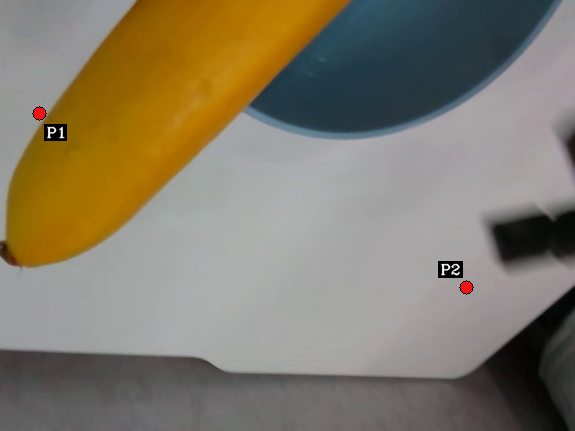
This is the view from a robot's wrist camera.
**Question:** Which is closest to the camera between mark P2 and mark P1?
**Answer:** mark P1

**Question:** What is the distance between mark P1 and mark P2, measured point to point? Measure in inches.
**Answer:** 19 inches

